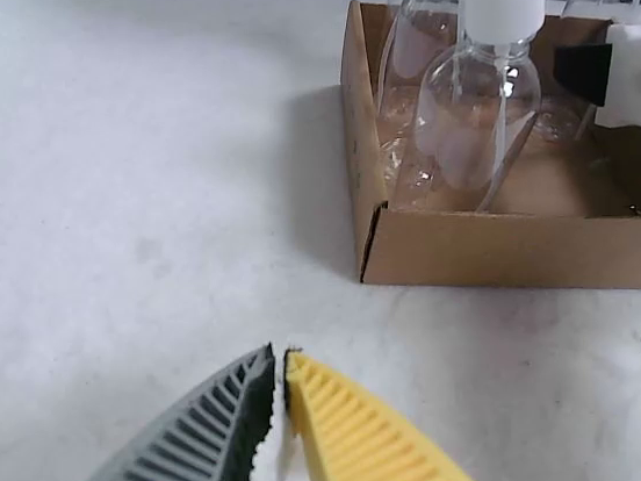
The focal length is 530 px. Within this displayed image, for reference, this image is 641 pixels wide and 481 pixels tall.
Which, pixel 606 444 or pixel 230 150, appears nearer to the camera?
pixel 606 444

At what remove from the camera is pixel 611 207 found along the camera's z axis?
0.328m

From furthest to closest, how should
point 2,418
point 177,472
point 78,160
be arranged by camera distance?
point 78,160, point 2,418, point 177,472

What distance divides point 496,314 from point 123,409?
17.6cm

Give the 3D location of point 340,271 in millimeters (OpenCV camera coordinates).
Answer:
(11, 16, 273)

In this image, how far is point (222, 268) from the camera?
26.7 cm

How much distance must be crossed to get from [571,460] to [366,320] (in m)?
0.104

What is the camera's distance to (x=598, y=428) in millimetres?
228

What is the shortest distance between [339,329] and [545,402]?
95 mm

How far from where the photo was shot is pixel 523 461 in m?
0.216

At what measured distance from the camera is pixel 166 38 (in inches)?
15.36

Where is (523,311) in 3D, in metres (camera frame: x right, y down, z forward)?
(0.098, 0.035, 0.257)

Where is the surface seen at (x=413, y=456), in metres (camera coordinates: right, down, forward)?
(0.017, 0.040, 0.098)

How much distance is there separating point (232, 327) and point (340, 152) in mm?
136

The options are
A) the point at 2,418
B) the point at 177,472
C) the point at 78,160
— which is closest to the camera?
the point at 177,472

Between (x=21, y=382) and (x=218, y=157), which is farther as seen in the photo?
(x=218, y=157)

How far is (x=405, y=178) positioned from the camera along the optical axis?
0.305 m

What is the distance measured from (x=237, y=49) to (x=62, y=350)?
25.1cm

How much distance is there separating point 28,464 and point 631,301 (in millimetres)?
283

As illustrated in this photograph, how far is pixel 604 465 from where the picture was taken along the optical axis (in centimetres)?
22.1

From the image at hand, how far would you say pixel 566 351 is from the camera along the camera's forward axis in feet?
0.813

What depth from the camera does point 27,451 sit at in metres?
0.206

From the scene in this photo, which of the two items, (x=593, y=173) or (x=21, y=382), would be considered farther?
(x=593, y=173)
